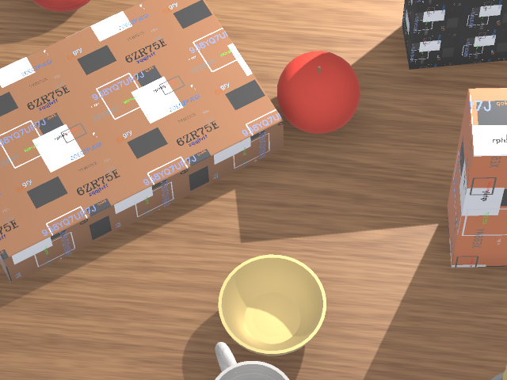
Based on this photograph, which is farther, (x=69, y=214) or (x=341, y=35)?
(x=341, y=35)

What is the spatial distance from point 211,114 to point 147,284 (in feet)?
0.577

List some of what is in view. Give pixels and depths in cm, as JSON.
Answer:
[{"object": "bowl", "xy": [272, 305], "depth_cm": 167.8}]

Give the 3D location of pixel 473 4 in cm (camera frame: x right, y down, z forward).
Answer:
(21.1, -17.8, 170.0)

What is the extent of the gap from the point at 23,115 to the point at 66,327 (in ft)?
0.695

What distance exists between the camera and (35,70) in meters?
1.739

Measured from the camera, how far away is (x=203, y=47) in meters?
1.749

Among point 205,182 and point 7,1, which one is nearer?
point 205,182

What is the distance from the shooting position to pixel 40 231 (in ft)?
5.444

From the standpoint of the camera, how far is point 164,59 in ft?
5.717

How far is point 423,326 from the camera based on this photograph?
5.479ft

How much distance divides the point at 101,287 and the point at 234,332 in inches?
5.57

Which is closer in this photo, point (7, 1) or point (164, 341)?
point (164, 341)

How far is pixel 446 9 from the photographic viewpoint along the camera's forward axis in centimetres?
170.4

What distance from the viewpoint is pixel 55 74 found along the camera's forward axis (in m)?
1.737

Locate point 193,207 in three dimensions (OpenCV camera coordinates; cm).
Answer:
(-5.8, 1.7, 173.2)

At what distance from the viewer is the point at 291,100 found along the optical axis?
1.715 meters

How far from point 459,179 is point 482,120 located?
114 millimetres
